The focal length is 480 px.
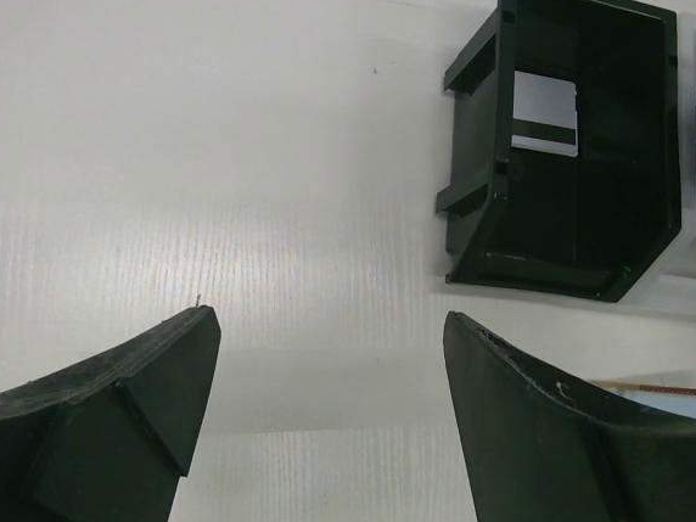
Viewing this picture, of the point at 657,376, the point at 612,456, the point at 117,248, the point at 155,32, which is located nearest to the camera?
the point at 612,456

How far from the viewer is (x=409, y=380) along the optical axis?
30.4cm

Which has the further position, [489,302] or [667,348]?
[667,348]

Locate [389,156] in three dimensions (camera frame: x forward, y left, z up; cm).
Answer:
(32.3, -2.8, 7.1)

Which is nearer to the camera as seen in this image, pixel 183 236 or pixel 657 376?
pixel 183 236

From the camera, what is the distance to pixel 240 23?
314 millimetres

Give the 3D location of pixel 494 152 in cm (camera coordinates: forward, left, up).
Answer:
(25.1, -7.7, 5.7)

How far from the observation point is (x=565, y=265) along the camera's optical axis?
0.289m

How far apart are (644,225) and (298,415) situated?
0.238 meters

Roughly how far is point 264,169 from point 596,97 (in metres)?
0.242

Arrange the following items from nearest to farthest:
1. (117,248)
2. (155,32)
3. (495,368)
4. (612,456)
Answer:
(612,456), (495,368), (117,248), (155,32)

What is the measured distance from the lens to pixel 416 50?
0.339 meters

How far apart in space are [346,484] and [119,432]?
229 millimetres

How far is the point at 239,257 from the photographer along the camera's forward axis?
0.292m

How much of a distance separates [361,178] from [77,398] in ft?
0.846

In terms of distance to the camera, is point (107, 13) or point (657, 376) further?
point (657, 376)

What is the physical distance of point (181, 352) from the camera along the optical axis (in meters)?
0.117

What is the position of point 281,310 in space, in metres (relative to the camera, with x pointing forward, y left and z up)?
(0.293, 0.041, -0.031)

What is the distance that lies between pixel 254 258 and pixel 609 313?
9.98 inches

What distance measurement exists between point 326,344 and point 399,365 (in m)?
0.049

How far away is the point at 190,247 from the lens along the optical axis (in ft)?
0.940

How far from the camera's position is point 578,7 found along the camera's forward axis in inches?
11.32

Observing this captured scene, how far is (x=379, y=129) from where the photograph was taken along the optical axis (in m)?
0.324
